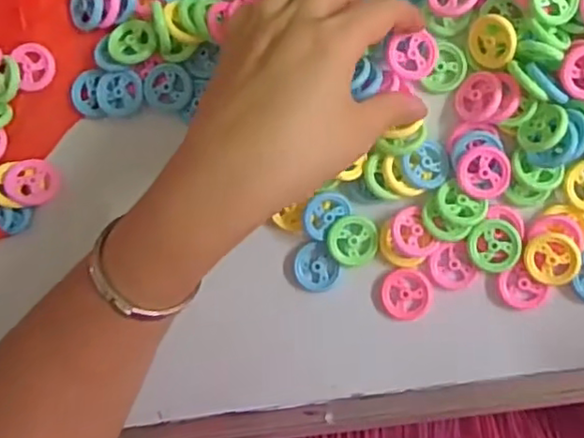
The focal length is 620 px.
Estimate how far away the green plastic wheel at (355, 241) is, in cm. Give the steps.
Edge pixels: (324, 241), (378, 241)
Real size ~ 3.1 cm
Size in pixels = 378 - 324 = 54 px
Distance from the camera = focal length * real size / size in pixels = 620 * 3.1 / 54 = 35.6 cm
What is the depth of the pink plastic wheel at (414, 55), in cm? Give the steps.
Edge pixels: (384, 55), (438, 55)
Real size ~ 3.1 cm
Size in pixels = 438 - 384 = 54 px
Distance from the camera = focal length * real size / size in pixels = 620 * 3.1 / 54 = 35.6 cm
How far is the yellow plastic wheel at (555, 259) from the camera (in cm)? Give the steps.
Edge pixels: (522, 260), (582, 260)
Real size ~ 3.3 cm
Size in pixels = 582 - 522 = 60 px
Distance from the camera = focal length * real size / size in pixels = 620 * 3.3 / 60 = 34.1 cm
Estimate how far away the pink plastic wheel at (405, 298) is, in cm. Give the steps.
Edge pixels: (377, 295), (434, 295)
Real size ~ 3.3 cm
Size in pixels = 434 - 377 = 57 px
Distance from the camera = focal length * real size / size in pixels = 620 * 3.3 / 57 = 35.9 cm
